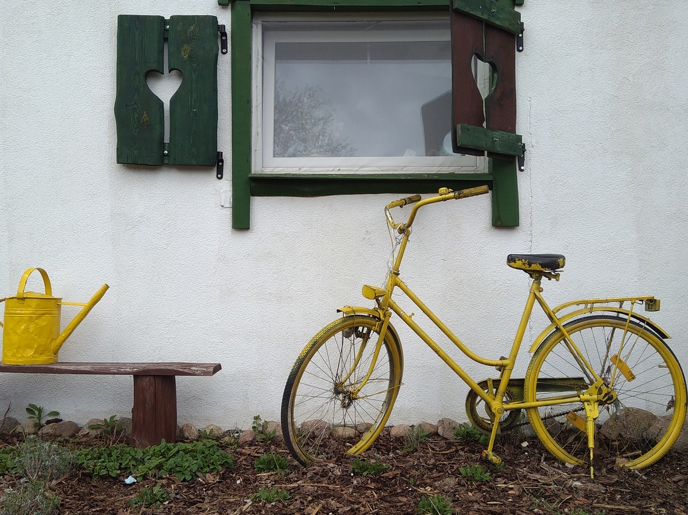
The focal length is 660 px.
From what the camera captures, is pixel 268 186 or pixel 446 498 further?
pixel 268 186

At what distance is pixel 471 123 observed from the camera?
12.1 ft

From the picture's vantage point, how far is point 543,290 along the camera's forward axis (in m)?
3.95

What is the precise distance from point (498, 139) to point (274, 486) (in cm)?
224

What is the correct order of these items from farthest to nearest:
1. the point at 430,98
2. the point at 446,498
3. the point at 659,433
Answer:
the point at 430,98
the point at 659,433
the point at 446,498

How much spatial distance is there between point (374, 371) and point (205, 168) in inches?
62.0

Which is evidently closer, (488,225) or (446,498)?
(446,498)

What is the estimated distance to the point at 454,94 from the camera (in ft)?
11.8

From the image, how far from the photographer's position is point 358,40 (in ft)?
13.7

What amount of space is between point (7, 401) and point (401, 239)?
8.56 feet

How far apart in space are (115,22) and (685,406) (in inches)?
153

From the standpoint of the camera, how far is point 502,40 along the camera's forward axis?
3839 millimetres

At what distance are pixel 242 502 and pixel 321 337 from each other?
2.73 feet

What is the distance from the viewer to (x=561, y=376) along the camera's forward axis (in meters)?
3.95

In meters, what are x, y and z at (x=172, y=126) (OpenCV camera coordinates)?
(-1.01, -0.77, 3.86)

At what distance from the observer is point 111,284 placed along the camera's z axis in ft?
13.0

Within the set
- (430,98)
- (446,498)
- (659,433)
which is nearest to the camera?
(446,498)

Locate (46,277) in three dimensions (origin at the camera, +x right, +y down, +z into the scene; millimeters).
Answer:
(-1716, 113, 3776)

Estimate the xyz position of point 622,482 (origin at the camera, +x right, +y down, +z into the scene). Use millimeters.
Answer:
(1366, 1105, 3223)

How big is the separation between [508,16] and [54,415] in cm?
361

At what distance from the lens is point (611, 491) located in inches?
123

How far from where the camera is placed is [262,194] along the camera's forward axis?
392cm
